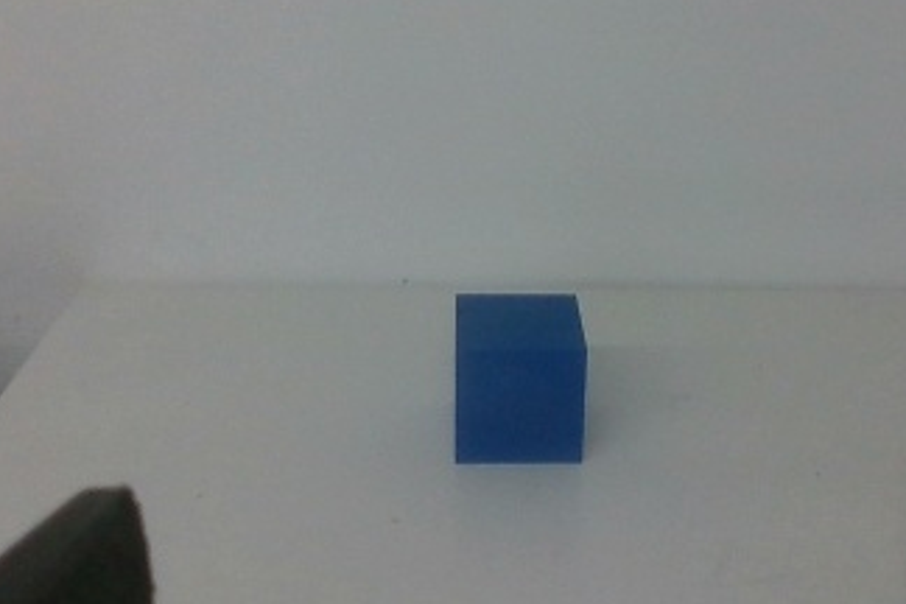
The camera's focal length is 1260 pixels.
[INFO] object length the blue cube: 69 mm
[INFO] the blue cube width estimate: 49 mm
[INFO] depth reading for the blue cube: 478 mm
